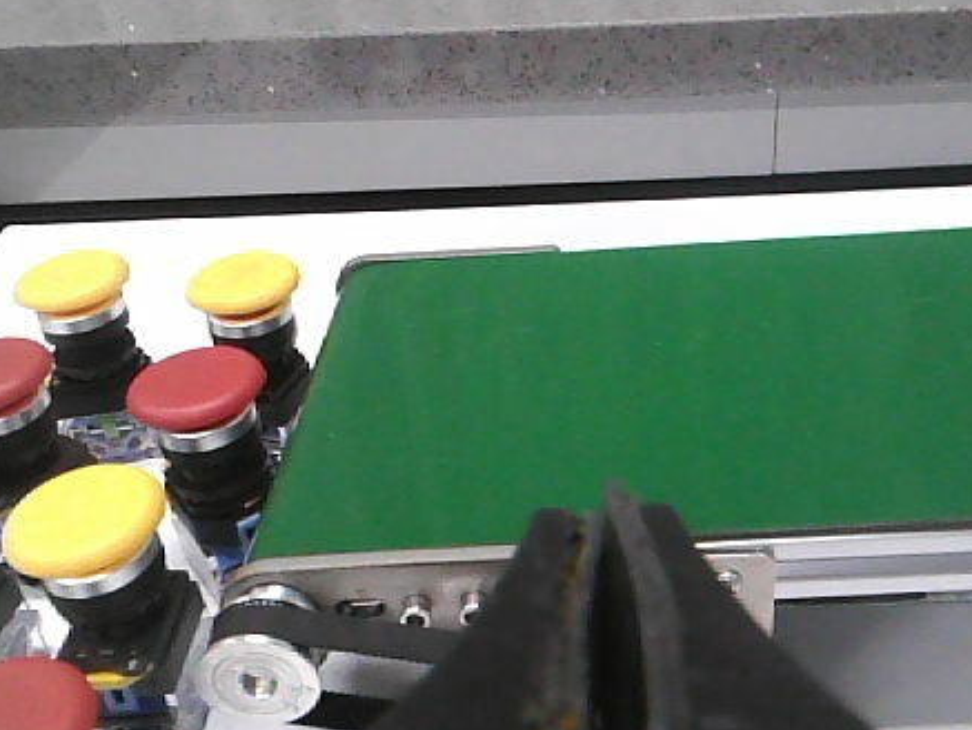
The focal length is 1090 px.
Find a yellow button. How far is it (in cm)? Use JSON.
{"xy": [87, 521], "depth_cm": 27.1}
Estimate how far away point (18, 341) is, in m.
0.346
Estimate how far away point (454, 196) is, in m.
0.591
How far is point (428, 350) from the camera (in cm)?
34.1
